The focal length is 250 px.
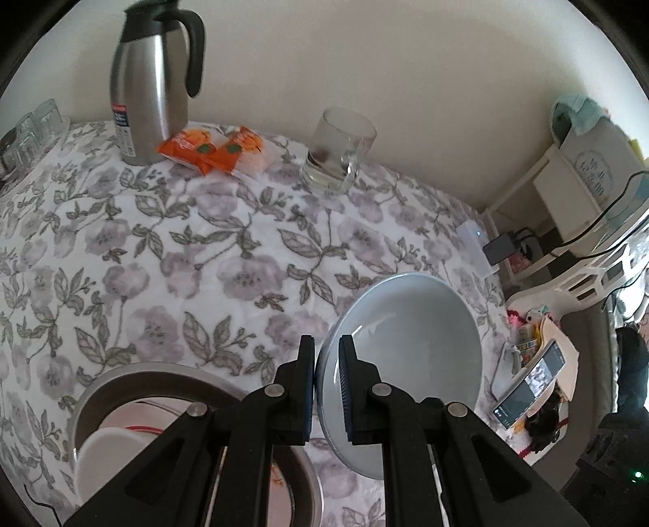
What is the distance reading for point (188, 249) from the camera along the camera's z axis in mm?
265

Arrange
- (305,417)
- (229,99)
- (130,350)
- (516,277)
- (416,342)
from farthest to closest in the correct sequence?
(516,277) → (229,99) → (130,350) → (416,342) → (305,417)

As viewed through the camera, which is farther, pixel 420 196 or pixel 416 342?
pixel 420 196

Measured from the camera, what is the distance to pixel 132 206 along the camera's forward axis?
0.830 ft

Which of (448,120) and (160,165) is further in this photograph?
(448,120)

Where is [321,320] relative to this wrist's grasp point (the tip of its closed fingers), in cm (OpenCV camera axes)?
(-0.2, 1.3, 15.1)

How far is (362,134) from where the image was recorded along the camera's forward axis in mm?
288

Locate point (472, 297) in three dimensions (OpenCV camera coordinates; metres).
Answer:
(0.265, 0.033, 0.384)

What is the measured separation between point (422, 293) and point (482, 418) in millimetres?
315

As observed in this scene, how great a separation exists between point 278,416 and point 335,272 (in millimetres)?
250

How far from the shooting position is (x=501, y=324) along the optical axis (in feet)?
1.264

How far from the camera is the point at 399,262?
1.163 feet

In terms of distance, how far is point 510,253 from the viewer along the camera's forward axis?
350 mm

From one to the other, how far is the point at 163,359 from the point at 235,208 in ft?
0.678

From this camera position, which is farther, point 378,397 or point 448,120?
point 448,120

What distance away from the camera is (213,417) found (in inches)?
2.59

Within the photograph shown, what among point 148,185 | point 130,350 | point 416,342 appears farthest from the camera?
point 148,185

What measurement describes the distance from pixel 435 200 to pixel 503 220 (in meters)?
0.263

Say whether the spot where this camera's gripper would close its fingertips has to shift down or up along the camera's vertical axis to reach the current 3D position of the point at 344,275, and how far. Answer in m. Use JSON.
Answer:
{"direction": "up", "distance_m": 0.040}

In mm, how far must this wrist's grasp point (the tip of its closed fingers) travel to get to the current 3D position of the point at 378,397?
61

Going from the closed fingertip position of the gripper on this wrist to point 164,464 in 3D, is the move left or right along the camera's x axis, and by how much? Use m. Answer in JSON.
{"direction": "left", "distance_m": 0.044}

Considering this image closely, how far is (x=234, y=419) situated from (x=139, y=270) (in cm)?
25.6

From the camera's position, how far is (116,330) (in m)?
0.198

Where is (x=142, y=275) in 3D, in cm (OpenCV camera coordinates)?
(-20.8, -0.4, 23.3)

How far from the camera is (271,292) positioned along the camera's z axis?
0.911 ft

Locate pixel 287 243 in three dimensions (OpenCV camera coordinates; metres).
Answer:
(-0.045, -0.045, 0.308)

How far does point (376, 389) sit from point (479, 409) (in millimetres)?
353
